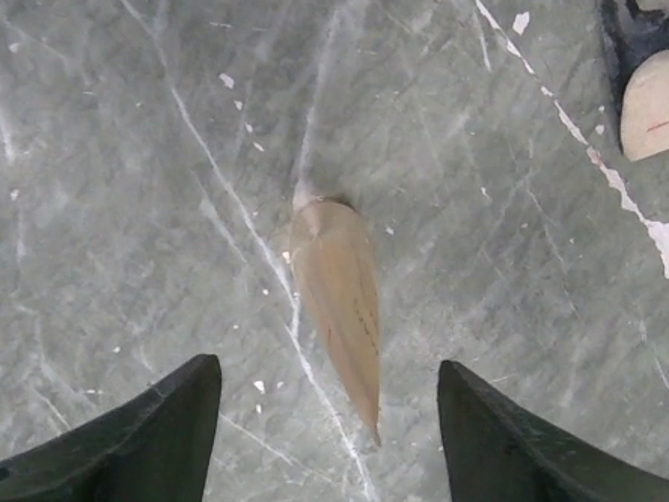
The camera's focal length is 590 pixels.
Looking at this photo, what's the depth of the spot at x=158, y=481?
10.1 centimetres
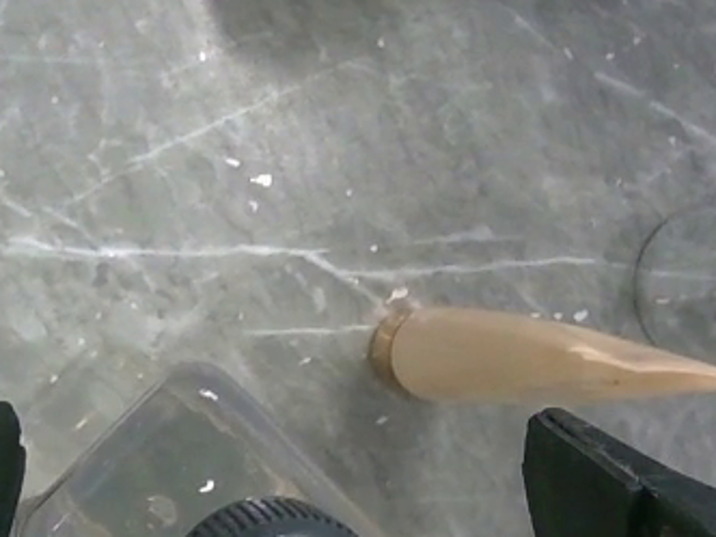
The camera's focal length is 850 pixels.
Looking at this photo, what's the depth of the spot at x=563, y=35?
36.2 centimetres
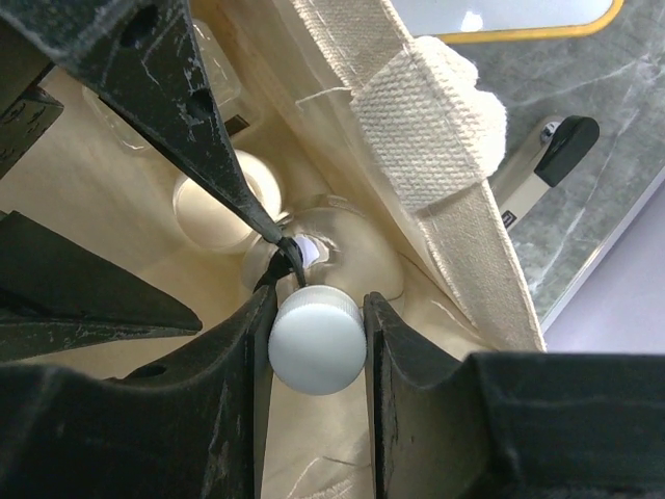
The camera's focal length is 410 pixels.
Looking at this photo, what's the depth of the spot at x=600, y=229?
43.1 centimetres
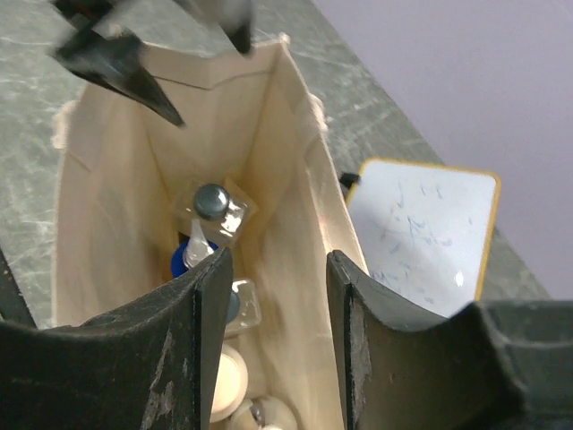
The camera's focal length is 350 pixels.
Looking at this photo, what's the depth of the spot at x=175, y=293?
9.2 centimetres
